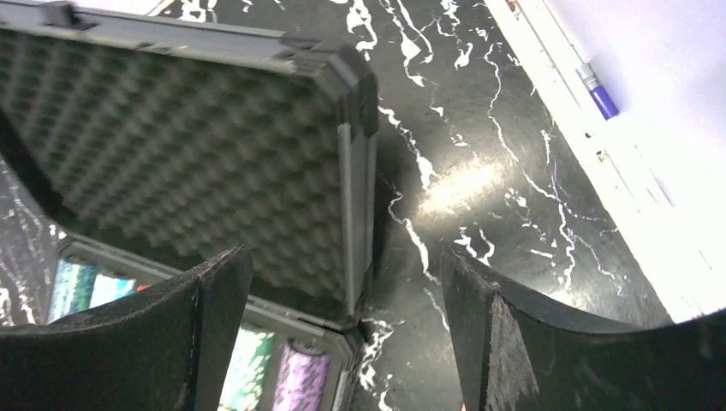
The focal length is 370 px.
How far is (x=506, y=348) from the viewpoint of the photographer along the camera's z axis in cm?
8.3

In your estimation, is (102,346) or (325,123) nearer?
(102,346)

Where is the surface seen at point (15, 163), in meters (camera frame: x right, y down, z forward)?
(-0.309, -0.040, 0.326)

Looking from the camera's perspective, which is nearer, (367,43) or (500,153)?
(500,153)

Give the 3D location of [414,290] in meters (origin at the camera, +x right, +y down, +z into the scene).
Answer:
(0.046, 0.073, 0.331)

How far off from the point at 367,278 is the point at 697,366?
0.253 metres

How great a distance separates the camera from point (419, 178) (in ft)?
1.081

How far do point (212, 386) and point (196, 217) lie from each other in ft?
0.722

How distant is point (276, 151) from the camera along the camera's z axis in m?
0.219

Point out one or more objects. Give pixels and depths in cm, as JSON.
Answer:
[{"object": "blue-tipped pen", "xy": [595, 92], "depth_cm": 29.6}]

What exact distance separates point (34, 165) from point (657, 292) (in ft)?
1.766

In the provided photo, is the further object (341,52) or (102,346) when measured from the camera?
(341,52)

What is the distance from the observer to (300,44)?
0.169 m

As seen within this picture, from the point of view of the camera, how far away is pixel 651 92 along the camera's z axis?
0.843ft

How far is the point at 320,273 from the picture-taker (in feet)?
0.946

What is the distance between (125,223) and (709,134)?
0.459 m

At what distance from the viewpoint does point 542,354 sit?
67 mm

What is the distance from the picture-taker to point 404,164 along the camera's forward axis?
333 millimetres
